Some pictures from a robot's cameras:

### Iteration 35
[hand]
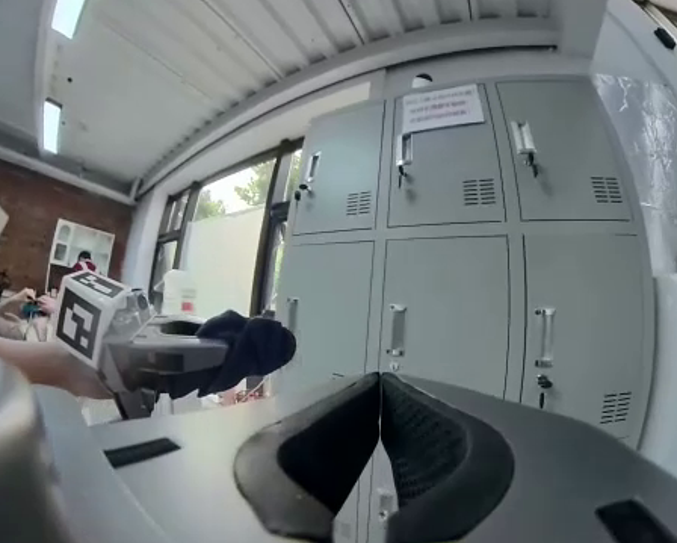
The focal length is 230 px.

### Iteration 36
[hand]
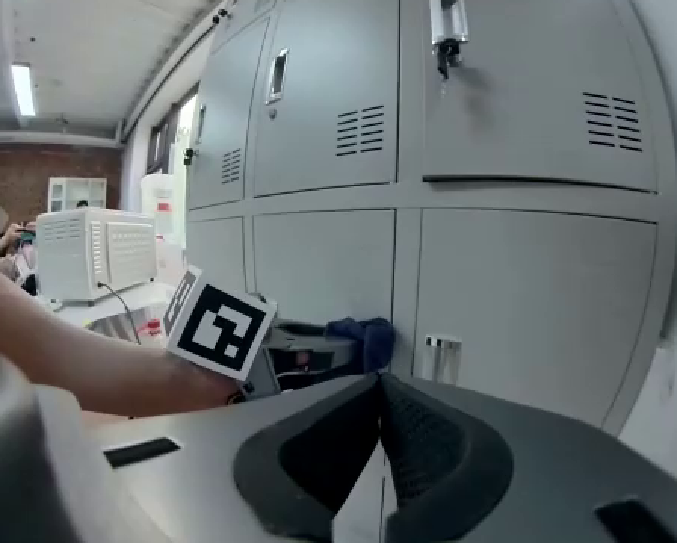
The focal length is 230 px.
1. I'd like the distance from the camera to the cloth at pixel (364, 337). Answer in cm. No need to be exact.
26
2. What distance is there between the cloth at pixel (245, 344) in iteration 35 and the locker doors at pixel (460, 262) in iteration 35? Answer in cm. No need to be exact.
41
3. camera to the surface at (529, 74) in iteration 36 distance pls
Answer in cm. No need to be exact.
14
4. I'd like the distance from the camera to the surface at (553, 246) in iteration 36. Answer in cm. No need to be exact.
16
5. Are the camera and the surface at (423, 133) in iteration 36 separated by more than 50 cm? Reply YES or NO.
NO
